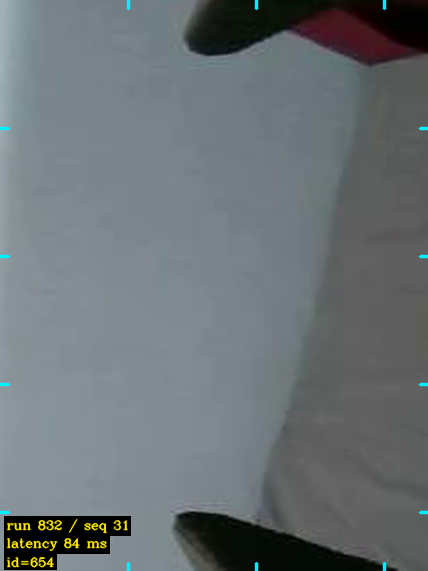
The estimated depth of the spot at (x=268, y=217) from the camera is 79.8 cm.
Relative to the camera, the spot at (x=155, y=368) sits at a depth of 80.3 cm.
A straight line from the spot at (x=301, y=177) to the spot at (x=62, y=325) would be 31.0 cm long.
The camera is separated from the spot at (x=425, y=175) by 61.4 cm.
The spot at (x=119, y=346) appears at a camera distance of 78.9 cm.
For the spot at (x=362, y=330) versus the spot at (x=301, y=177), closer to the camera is the spot at (x=362, y=330).
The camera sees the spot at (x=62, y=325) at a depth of 77.0 cm.
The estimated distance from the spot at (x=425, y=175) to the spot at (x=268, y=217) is 21.4 cm.
